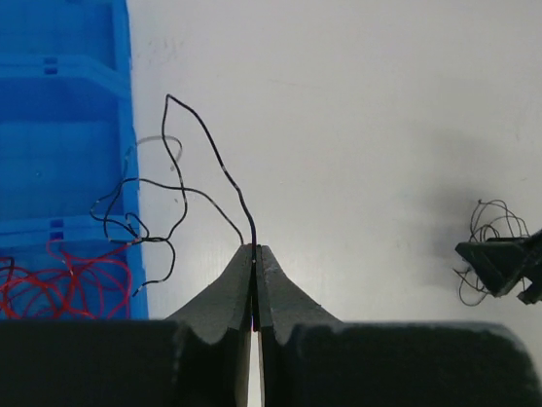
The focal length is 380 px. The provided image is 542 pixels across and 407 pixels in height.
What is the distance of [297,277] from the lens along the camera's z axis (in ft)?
1.58

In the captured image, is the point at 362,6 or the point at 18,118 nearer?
the point at 18,118

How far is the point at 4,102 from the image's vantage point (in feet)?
1.23

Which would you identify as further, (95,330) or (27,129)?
(27,129)

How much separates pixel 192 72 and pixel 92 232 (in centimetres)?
25.3

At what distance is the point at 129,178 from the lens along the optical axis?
399 mm

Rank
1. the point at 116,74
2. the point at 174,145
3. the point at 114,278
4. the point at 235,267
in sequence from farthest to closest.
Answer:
1. the point at 174,145
2. the point at 114,278
3. the point at 116,74
4. the point at 235,267

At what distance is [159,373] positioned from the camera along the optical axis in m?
0.03

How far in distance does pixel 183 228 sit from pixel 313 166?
187mm

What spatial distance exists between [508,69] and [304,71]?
0.35m

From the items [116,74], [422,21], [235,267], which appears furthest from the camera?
[422,21]

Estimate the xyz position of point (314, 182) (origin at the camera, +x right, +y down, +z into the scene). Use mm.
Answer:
(56, -27, 505)

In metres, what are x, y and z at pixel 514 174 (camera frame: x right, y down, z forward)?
(0.369, -0.043, 0.591)

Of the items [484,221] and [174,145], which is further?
[484,221]

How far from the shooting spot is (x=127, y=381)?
0.03m

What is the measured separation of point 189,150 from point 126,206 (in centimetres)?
11.6

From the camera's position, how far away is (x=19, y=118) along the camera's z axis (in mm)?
415

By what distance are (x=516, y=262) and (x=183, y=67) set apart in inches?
17.66

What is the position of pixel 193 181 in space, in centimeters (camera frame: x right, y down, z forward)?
(-9.7, -2.6, 46.8)

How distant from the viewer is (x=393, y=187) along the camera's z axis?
0.53 m

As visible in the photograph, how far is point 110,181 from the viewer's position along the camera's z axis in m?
0.44

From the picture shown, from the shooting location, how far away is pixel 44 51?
0.45 meters

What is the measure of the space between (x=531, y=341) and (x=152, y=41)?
0.67 metres
